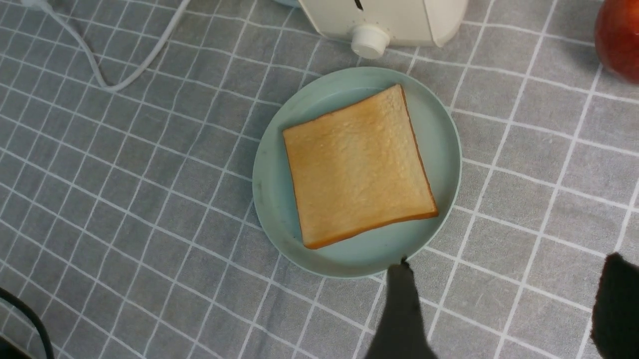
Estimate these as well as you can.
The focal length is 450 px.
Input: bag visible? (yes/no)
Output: no
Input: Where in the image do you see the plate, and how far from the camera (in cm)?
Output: (439,124), 37.6 cm
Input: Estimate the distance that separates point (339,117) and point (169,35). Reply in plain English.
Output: Close to 28.1 cm.
